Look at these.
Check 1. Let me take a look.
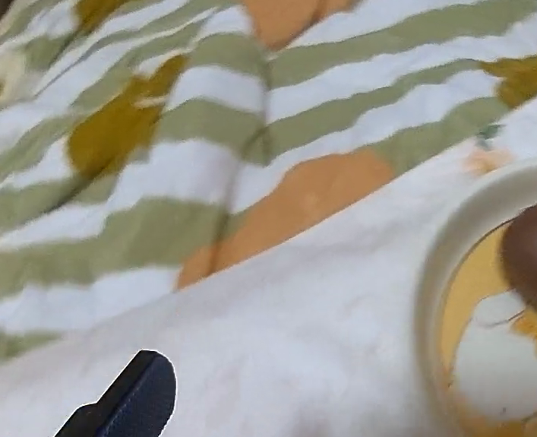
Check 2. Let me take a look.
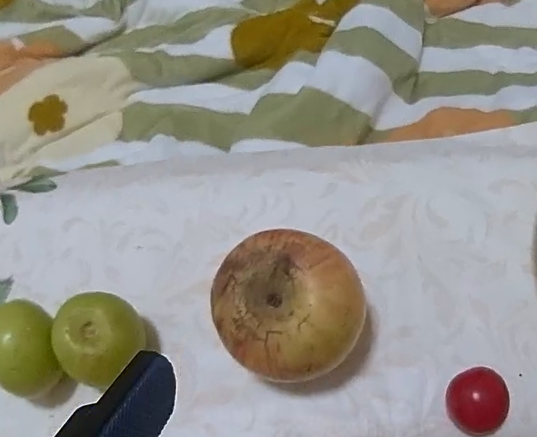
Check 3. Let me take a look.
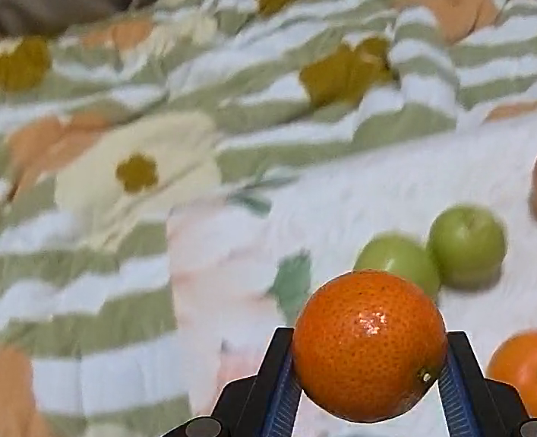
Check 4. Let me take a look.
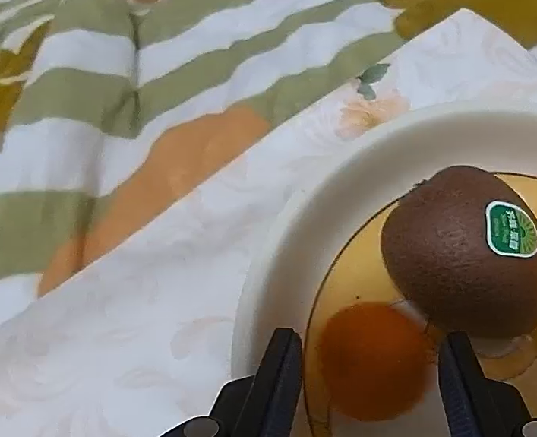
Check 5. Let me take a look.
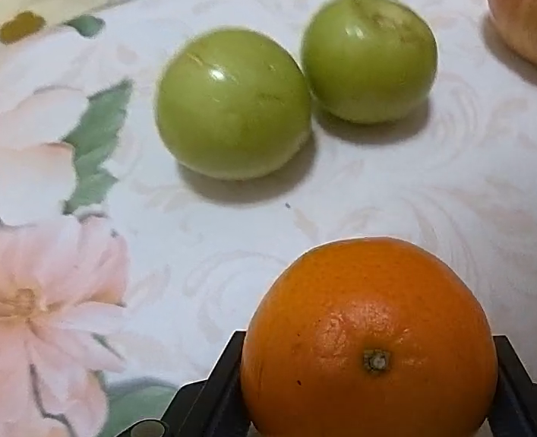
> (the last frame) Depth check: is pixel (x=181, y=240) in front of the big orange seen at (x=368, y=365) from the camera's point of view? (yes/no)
no
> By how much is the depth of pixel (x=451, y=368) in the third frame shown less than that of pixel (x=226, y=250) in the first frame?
0.374 meters
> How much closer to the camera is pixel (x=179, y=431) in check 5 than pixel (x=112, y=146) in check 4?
0.370 meters
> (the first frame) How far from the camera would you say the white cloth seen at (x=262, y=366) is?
around 0.233 meters
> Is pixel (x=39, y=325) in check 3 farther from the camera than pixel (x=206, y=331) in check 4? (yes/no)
yes
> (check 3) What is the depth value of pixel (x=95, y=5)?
around 1.170 meters
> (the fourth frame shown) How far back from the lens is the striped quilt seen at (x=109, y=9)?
around 0.514 meters
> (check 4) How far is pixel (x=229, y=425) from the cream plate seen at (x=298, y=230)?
around 0.083 meters
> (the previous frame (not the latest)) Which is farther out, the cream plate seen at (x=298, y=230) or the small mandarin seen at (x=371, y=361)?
the cream plate
